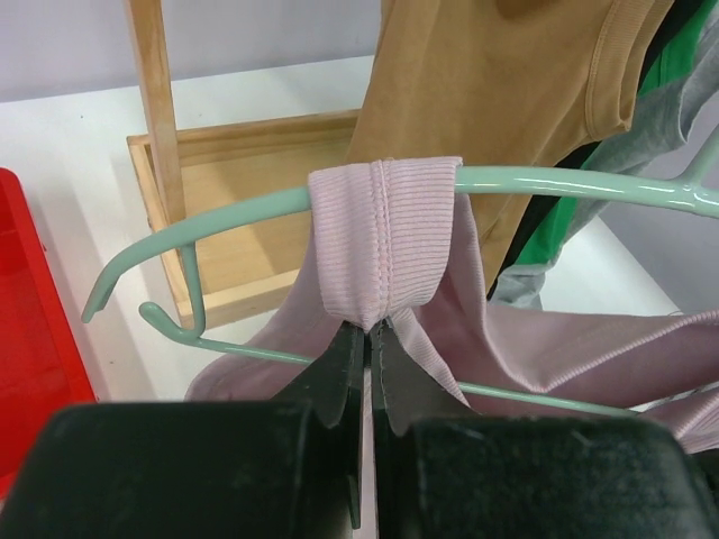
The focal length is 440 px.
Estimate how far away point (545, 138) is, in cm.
36.4
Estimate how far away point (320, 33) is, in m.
0.706
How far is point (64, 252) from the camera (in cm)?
46.5
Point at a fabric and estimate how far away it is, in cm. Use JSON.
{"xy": [467, 72], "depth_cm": 37.1}
